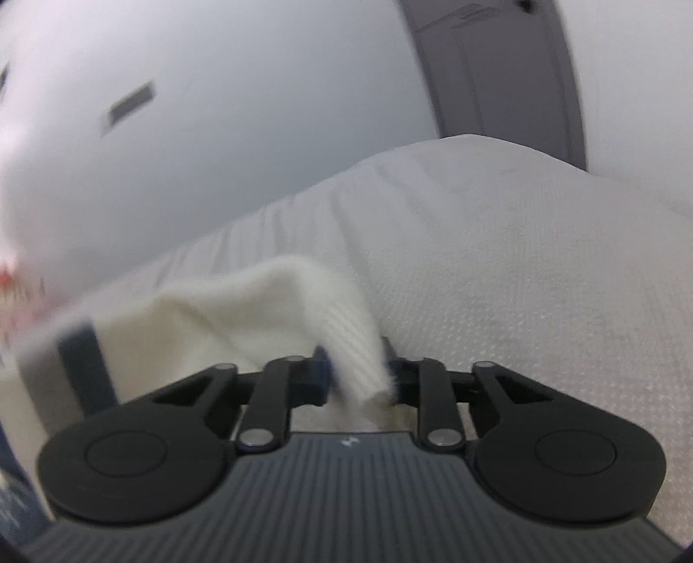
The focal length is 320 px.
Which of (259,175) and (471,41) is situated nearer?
(471,41)

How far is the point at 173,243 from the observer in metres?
1.41

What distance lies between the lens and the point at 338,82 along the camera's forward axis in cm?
129.1

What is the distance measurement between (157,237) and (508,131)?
1.62m

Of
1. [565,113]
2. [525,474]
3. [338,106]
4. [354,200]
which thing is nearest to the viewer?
[525,474]

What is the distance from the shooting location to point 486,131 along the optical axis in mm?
1085

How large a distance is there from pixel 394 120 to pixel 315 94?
15.86 inches

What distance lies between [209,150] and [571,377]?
4.964 feet

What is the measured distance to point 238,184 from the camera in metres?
1.39

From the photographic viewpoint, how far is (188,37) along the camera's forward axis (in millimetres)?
1026

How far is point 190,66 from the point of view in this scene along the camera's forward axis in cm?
109.7

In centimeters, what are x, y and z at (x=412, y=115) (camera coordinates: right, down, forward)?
(31.3, -76.8, 142.9)

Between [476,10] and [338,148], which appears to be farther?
[338,148]

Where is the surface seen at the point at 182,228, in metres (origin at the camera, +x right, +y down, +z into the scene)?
(-0.817, -0.202, 1.398)

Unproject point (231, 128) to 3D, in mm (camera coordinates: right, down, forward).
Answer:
(-532, -642, 1277)

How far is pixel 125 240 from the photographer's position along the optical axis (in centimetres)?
133.2

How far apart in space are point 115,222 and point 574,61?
192.4cm

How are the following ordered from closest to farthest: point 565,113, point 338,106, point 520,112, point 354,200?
1. point 354,200
2. point 565,113
3. point 520,112
4. point 338,106

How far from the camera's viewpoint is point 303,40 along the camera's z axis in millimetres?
1165

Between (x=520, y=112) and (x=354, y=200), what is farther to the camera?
(x=520, y=112)

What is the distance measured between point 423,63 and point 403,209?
52.61 inches

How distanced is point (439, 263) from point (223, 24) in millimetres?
1505

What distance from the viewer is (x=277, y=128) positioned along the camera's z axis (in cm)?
132.6
